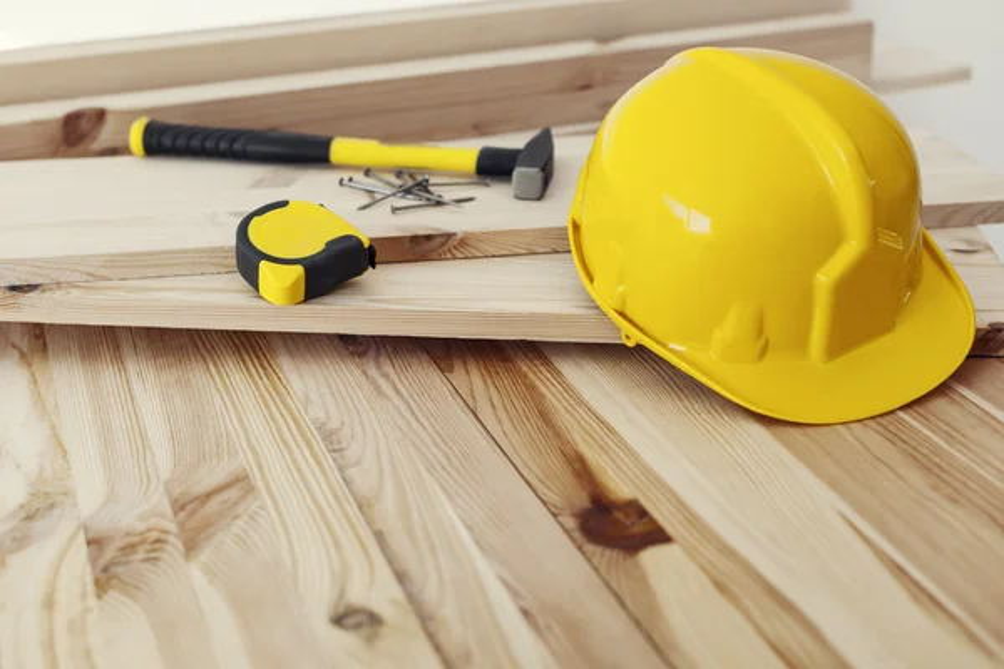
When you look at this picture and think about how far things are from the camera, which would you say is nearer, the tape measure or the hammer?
The tape measure
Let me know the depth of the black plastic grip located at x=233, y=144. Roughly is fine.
49 in
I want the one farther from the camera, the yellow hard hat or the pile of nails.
The pile of nails
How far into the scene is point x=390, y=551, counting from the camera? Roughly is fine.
36 in
